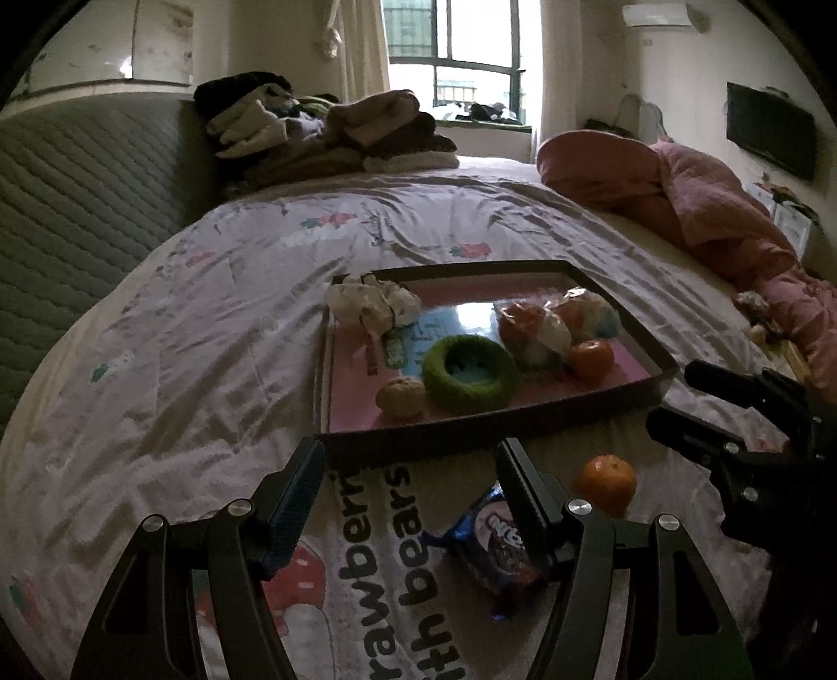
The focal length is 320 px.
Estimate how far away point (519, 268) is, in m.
0.384
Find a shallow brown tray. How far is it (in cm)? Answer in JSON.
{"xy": [649, 346], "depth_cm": 25.6}
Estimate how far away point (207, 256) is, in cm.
49.8
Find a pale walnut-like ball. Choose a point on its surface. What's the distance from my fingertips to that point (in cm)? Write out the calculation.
Where the fingertips would meet: at (413, 442), depth: about 13.1 cm
Pale walnut-like ball: at (402, 398), depth: about 21.8 cm
Forward = object depth - fingertip depth = 21.8 - 13.1 = 8.7 cm
Right of the fingertips: about -0.8 cm
Down from the fingertips: about -0.8 cm
Straight-line distance = sqrt(forward^2 + right^2 + down^2) = sqrt(8.7^2 + (-0.8)^2 + (-0.8)^2) = 8.8 cm
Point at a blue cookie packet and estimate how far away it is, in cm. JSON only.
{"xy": [495, 550], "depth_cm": 13.8}
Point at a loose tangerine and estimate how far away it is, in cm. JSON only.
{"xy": [607, 484], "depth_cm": 15.4}
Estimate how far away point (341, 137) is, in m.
1.045
